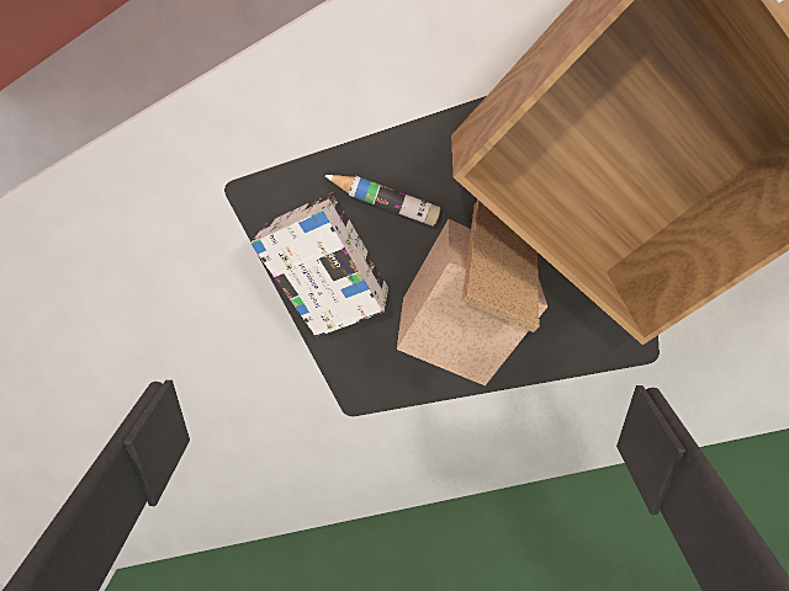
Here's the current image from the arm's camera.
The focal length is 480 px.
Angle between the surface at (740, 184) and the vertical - 0°
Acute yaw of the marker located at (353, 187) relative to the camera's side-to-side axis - 19°
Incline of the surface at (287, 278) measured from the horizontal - 0°
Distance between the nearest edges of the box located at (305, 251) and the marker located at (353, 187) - 1 cm
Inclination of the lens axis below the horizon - 57°
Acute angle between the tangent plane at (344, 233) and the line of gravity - 1°
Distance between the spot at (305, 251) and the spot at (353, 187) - 7 cm
